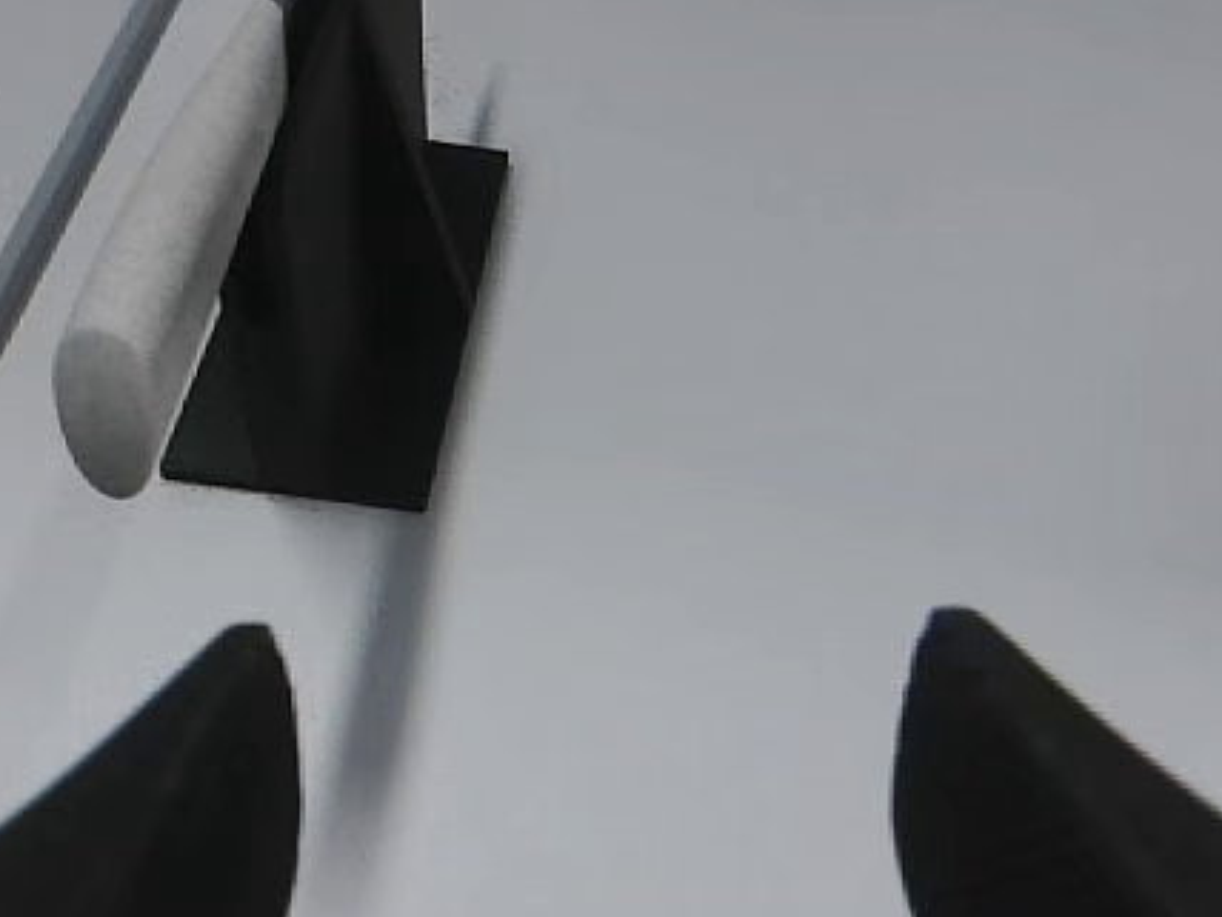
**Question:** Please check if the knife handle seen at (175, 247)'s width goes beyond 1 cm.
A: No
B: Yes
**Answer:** B

